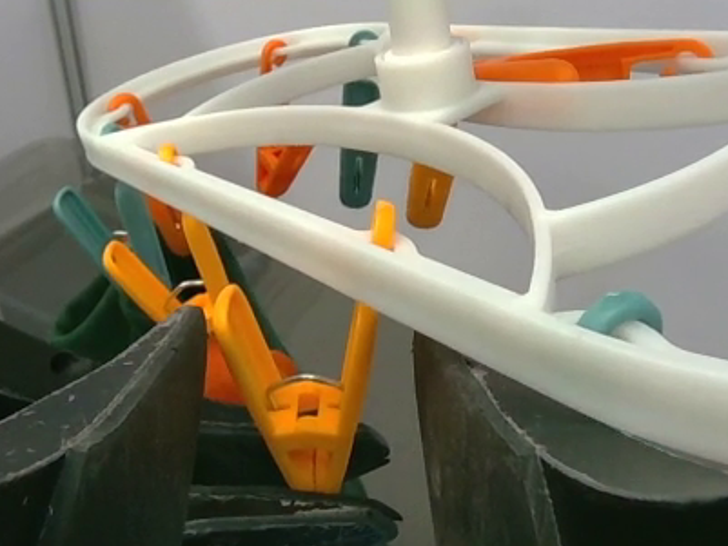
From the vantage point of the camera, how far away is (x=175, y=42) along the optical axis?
3.011 ft

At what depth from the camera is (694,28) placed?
624mm

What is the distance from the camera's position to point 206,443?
0.563 ft

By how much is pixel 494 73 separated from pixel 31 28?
96.3cm

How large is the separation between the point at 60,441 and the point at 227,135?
12.9cm

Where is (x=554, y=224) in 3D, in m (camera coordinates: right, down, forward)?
(0.031, -0.008, 0.116)

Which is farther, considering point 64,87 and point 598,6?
point 64,87

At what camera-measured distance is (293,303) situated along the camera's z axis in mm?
884

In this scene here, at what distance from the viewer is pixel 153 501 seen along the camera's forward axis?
0.091 m

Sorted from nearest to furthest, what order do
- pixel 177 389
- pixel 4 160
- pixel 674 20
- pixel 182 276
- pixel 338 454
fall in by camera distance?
pixel 177 389 → pixel 338 454 → pixel 182 276 → pixel 674 20 → pixel 4 160

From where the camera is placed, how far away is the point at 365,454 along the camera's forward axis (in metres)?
0.178

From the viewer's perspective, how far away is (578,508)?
65 millimetres

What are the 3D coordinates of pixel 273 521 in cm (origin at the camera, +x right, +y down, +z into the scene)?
(-2.0, 5.4, 15.8)

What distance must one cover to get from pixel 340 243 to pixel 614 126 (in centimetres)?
7.8

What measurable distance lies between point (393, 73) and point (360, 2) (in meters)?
0.641

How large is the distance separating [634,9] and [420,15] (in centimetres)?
56.0

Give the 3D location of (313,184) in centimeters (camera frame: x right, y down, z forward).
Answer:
(-6.9, -12.0, 95.3)

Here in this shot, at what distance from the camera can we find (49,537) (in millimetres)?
49

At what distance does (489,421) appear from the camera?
93 mm

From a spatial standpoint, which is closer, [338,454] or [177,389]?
[177,389]

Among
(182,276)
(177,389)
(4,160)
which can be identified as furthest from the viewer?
(4,160)

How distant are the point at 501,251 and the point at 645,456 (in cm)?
78.9

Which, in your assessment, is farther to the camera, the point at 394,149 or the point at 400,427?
the point at 400,427
